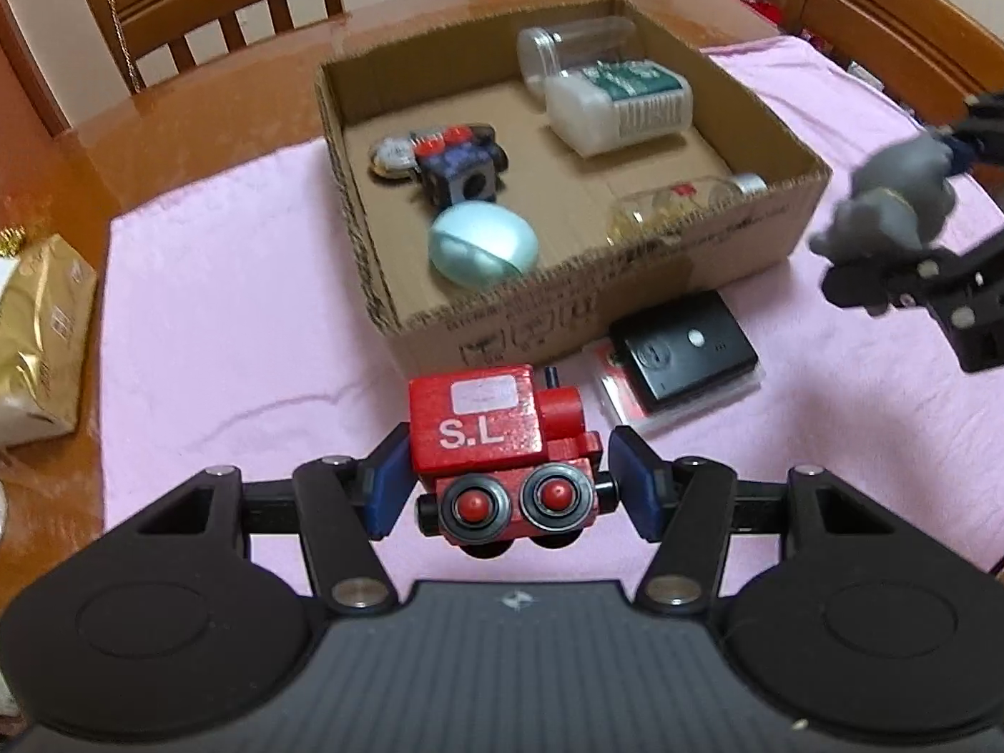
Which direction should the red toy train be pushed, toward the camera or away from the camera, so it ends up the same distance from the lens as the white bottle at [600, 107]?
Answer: away from the camera
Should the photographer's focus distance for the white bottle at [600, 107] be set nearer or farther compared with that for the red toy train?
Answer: farther
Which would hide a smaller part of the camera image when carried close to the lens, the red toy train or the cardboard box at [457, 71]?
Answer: the red toy train
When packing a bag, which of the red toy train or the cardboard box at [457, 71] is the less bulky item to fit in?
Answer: the red toy train
